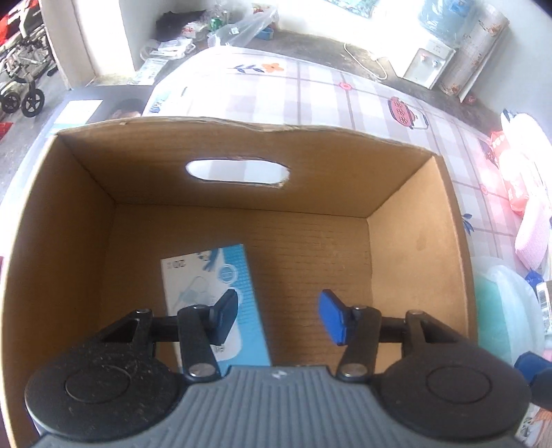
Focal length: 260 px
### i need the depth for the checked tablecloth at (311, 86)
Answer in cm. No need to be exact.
34 centimetres

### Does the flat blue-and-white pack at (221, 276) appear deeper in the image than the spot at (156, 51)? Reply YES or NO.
NO

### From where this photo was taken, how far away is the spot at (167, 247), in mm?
219 millimetres

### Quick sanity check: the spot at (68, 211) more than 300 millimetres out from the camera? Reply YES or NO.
NO

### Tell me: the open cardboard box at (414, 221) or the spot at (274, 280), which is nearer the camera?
The open cardboard box at (414, 221)

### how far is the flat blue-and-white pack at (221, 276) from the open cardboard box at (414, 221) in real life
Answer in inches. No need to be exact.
6 inches

